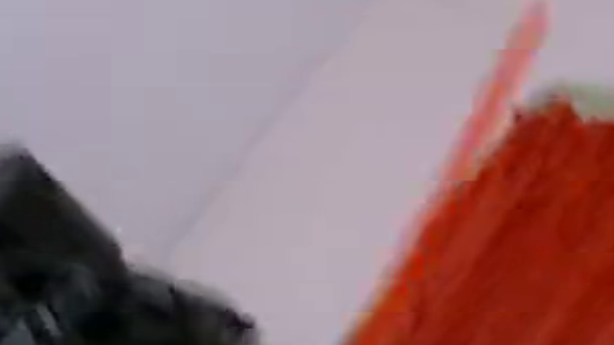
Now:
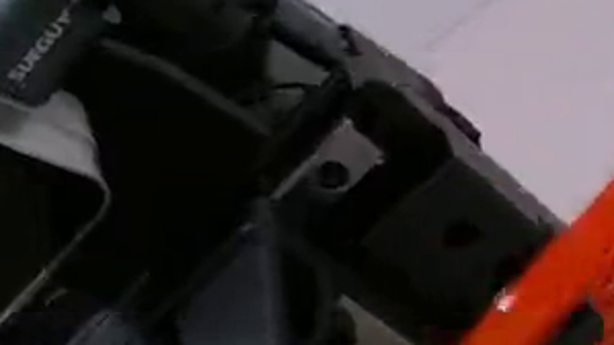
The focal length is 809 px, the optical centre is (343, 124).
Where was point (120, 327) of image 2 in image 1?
moved
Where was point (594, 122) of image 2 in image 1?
[397, 160]
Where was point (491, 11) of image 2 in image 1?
[304, 90]
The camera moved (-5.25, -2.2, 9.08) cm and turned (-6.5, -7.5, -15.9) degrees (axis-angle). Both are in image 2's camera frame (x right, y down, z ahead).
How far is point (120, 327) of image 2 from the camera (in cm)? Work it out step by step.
In image 1: it moved, so can't triangulate
Depth ≈ 15.0 cm
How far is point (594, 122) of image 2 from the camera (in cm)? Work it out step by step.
In image 1: (397, 160)
Lens distortion: small
Without the rotation = (397, 160) rotated by (6.5, 7.5, 15.9) degrees = (504, 97)
Shift in x = 504 - 594 = -90 px
Pixels from centre = 504 - 343 = 161 px
Depth = (focal length * move right - pixels from centre * move ahead) / shift = (809 * (-5.25) - 161 * 9.08) / (-90) = (-4247.25 - 1461.88) / (-90) = -5709.13 / (-90) = 63.4 cm
